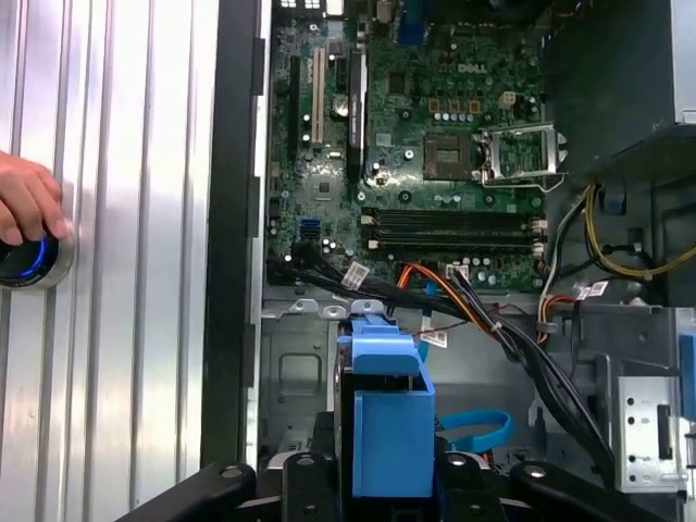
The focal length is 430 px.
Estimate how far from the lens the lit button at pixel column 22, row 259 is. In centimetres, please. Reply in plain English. Depth: 34.7 cm.
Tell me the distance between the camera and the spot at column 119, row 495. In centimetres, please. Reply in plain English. About 37.4 cm from the camera.
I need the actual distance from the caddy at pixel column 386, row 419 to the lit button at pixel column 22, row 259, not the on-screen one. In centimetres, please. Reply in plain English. Best guess: 36.3 cm.
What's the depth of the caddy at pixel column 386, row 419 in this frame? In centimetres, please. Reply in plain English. Roughly 11.2 cm.
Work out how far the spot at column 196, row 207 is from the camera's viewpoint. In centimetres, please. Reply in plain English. Estimated at 39.4 cm.
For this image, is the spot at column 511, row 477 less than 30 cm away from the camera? yes
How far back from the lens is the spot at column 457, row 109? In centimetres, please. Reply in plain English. 38.2 cm.
